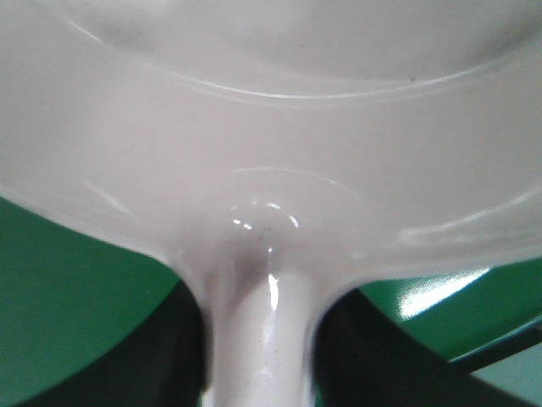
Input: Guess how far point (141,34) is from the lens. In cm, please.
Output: The estimated depth of point (141,34) from the camera is 12.2cm.
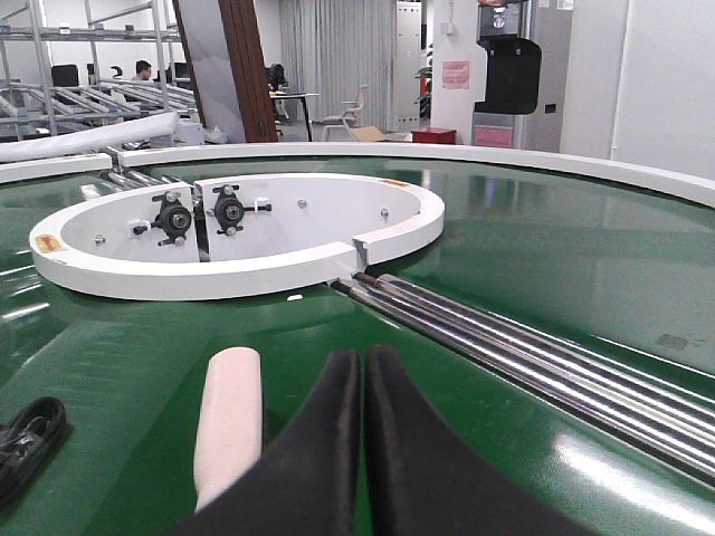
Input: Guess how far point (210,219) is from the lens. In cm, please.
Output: The estimated depth of point (210,219) from the camera is 112.3cm.
